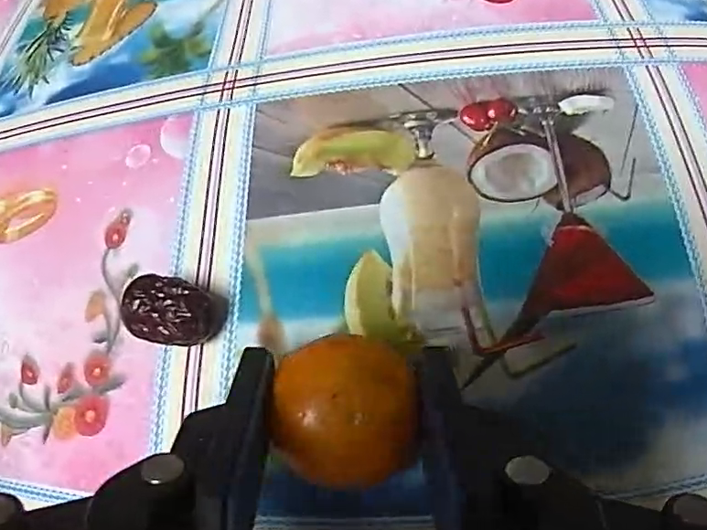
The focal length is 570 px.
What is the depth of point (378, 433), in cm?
10.2
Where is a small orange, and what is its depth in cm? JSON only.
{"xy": [344, 413], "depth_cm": 10.2}
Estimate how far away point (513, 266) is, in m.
0.14
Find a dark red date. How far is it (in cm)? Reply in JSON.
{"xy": [168, 311], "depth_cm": 13.8}
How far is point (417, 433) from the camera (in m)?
0.11
